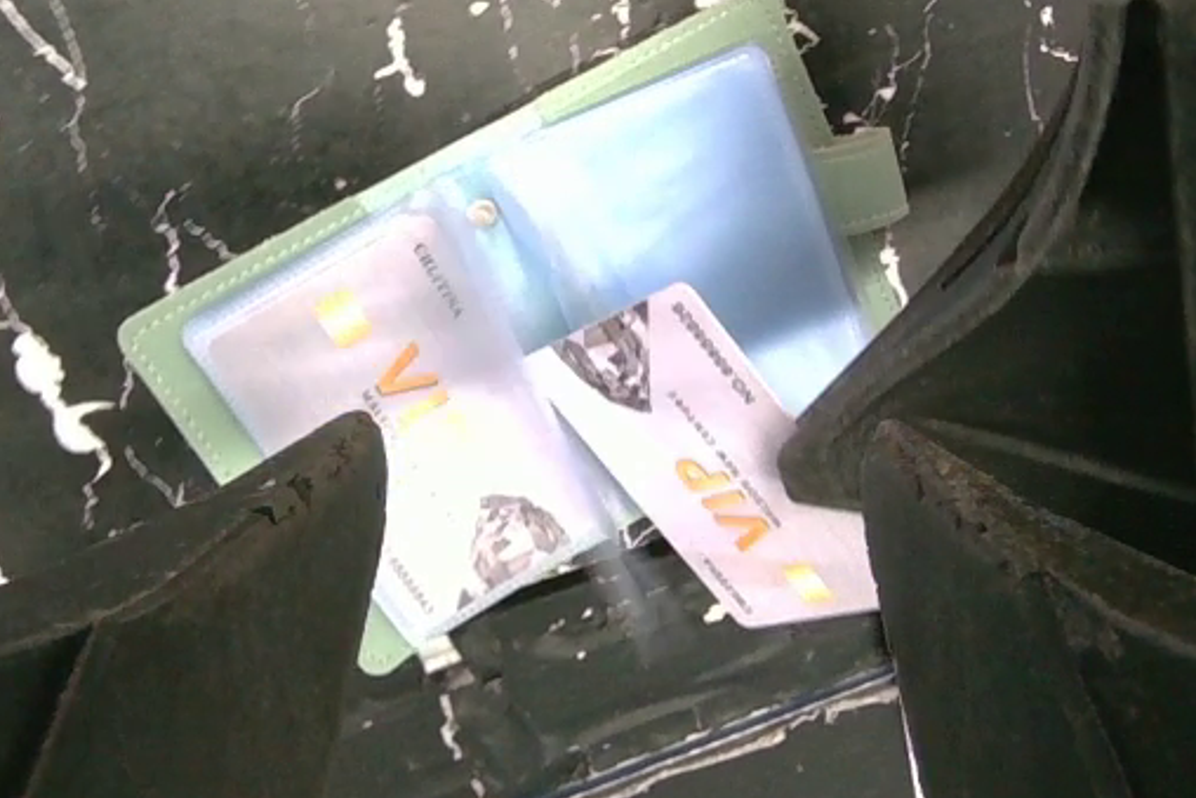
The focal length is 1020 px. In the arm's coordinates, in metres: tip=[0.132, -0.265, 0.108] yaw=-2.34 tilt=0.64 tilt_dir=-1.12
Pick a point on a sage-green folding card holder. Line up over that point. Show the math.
Sage-green folding card holder: pixel (851, 158)
Going straight down, the gripper lands at: (531, 302)
Gap right in the picture ≈ 0.073 m
Gap up in the picture ≈ 0.030 m
Picture right, in the arm's axes = (cos(yaw), sin(yaw)) = (cos(-2.34), sin(-2.34)) = (-0.696, -0.718)
Picture up, in the arm's axes = (-sin(yaw), cos(yaw)) = (0.718, -0.696)
Move = gap right × picture right + gap up × picture up = 0.073 × (-0.696, -0.718) + 0.030 × (0.718, -0.696) = (-0.029, -0.073) m
Target = tip + move = (0.132, -0.265) + (-0.029, -0.073) = (0.103, -0.338) m
Distance to move = √((-0.029)² + (-0.073)²) = 0.079 m
Lined up to begin with (within 0.02 m)? 0.079 ≥ 0.02, so no
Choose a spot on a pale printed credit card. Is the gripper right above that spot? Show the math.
Pale printed credit card: pixel (650, 382)
Going straight down, the gripper lands at: (531, 302)
Gap right in the picture ≈ 0.021 m
Gap up in the picture ≈ -0.013 m
Picture right, in the arm's axes = (cos(yaw), sin(yaw)) = (cos(-2.34), sin(-2.34)) = (-0.696, -0.718)
Picture up, in the arm's axes = (-sin(yaw), cos(yaw)) = (0.718, -0.696)
Move = gap right × picture right + gap up × picture up = 0.021 × (-0.696, -0.718) + (-0.013) × (0.718, -0.696) = (-0.024, -0.006) m
Target = tip + move = (0.132, -0.265) + (-0.024, -0.006) = (0.108, -0.271) m
Distance to move = √((-0.024)² + (-0.006)²) = 0.025 m
Lined up (within 0.02 m)? 0.025 ≥ 0.02, so no
